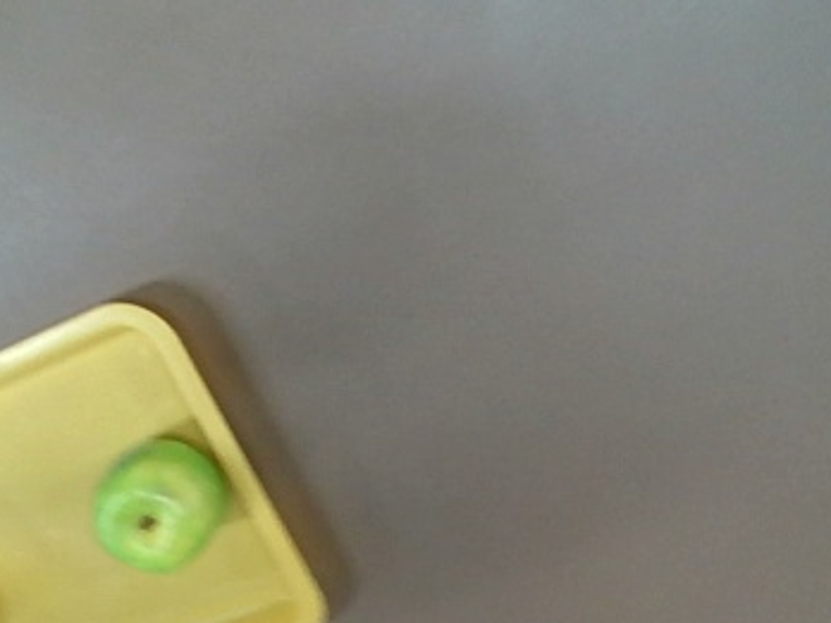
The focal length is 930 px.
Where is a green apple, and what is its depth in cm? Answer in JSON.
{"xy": [163, 500], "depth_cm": 55.7}
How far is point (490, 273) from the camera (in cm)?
54.7
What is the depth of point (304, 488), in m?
0.620
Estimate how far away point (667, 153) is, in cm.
50.8
